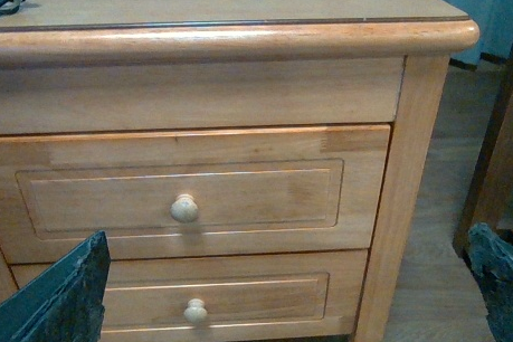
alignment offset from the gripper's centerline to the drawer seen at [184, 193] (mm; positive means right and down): (-66, 177)
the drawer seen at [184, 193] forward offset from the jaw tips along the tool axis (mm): 256
